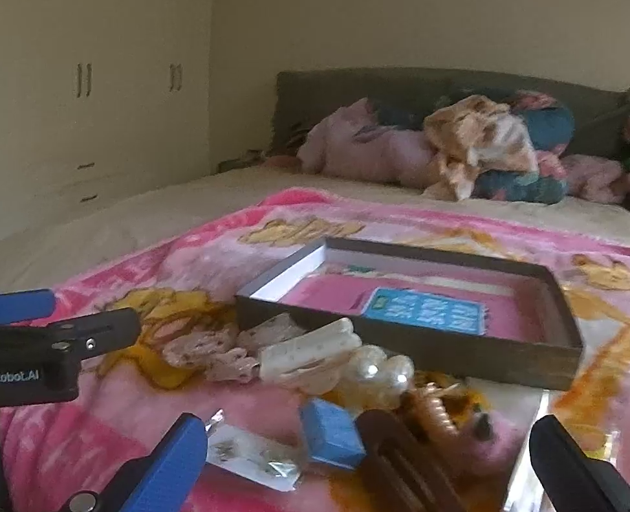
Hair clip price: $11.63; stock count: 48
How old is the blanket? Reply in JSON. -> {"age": null, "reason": "can't tell from the photo"}
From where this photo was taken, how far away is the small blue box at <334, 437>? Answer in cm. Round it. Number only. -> 20
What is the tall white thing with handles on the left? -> A built-in wardrobe
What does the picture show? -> A robot gripper's view of a bed with a patterned pink blanket, an open shallow box and assorted small items on it, with rumpled bedding behind.
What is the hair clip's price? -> The hair clip's price is $11.63.
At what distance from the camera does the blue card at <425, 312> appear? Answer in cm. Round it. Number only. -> 39
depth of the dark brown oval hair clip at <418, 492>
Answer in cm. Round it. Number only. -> 17
